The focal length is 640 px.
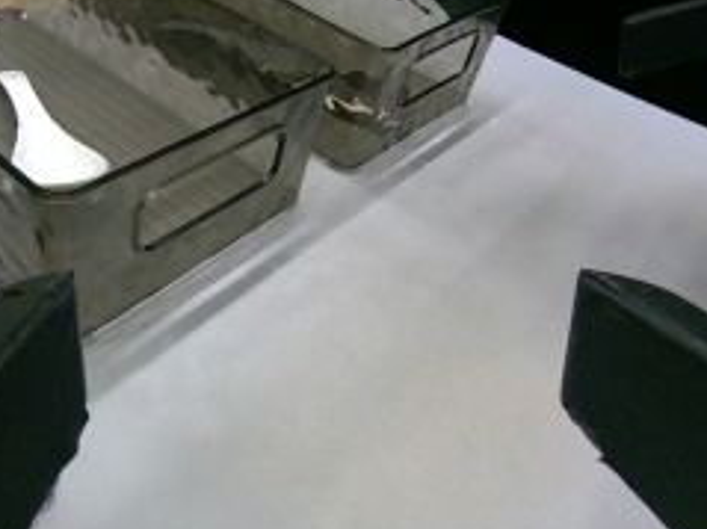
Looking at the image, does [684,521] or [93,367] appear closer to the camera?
[684,521]

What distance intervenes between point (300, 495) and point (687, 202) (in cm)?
34.0

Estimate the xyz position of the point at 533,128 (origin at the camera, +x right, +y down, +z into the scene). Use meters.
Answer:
(0.122, -0.094, 0.460)

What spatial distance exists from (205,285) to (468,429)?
12.5cm

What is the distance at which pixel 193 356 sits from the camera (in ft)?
0.816

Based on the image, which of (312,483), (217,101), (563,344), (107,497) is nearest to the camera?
(107,497)

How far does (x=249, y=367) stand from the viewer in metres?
0.252

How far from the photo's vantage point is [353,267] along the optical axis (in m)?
0.311

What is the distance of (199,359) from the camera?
9.80 inches

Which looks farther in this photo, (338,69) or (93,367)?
(338,69)

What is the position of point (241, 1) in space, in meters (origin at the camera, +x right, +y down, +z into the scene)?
(-0.062, -0.143, 0.343)

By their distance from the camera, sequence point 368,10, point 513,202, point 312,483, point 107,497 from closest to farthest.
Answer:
1. point 107,497
2. point 312,483
3. point 513,202
4. point 368,10

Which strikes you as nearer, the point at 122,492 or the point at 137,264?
the point at 122,492

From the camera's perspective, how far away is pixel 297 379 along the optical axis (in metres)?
0.255

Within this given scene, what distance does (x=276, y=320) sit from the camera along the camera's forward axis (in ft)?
0.898

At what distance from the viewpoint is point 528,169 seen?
0.417 metres

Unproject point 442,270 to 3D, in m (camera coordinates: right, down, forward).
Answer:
(0.043, 0.003, 0.326)

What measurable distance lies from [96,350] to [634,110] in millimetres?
450

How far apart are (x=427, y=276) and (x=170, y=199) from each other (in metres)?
0.131

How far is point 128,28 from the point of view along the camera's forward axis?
0.350 meters

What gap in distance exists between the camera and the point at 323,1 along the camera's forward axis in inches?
19.47

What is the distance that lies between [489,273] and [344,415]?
12.3 centimetres

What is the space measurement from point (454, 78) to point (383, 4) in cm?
9.9
